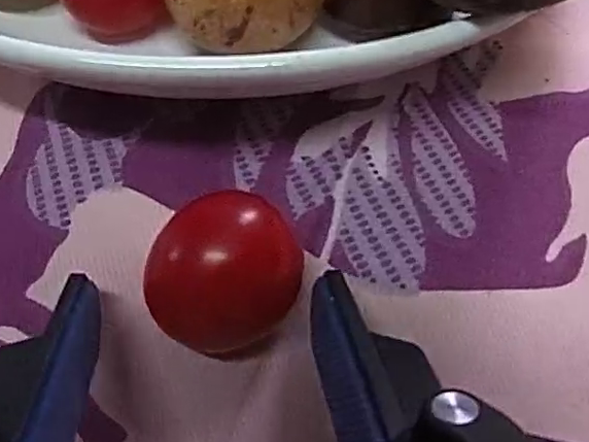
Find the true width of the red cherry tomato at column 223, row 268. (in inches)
1.2 inches

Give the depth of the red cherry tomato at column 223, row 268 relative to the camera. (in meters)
0.108 meters

